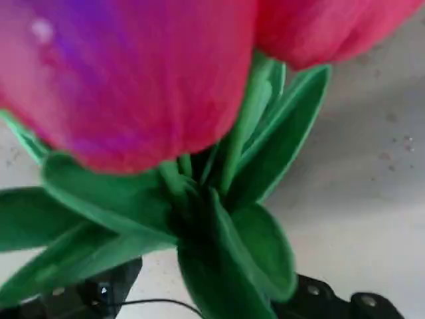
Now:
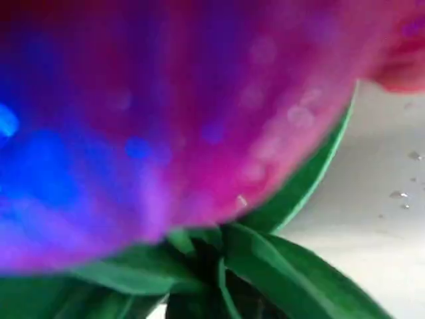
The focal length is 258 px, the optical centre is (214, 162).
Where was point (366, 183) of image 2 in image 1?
[354, 146]
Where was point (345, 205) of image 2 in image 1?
[339, 170]
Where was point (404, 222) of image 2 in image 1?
[393, 183]
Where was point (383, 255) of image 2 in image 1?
[381, 219]
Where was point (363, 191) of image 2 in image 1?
[353, 154]
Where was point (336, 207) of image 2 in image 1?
[332, 173]
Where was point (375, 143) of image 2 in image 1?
[355, 108]
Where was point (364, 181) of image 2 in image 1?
[352, 145]
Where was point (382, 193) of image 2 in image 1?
[369, 155]
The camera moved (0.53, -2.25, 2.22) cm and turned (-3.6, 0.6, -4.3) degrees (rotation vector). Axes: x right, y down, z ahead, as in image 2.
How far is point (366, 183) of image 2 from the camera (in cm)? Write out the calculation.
In image 1: (354, 146)
Lens distortion: small
Corrected for the turn = (354, 146) rotated by (3.6, -0.6, 4.3) degrees = (353, 140)
Shift in y = 140 − 183 = -43 px
Pixels from centre = 140 − 162 = -22 px
Depth = (focal length × move down − pixels from centre × move ahead) ÷ shift = (258 × (-2.25) − (-22) × 2.22) ÷ (-43) = (-580.5 − (-48.84)) ÷ (-43) = -531.66 ÷ (-43) = 12.4 cm
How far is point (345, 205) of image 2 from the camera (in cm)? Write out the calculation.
In image 1: (339, 170)
Lens distortion: small
Corrected for the turn = (339, 170) rotated by (3.6, -0.6, 4.3) degrees = (335, 163)
Shift in y = 163 − 205 = -42 px
Pixels from centre = 163 − 162 = 1 px
Depth = (focal length × move down − pixels from centre × move ahead) ÷ shift = (258 × (-2.25) − 1 × 2.22) ÷ (-42) = (-580.5 − 2.22) ÷ (-42) = -582.72 ÷ (-42) = 13.9 cm
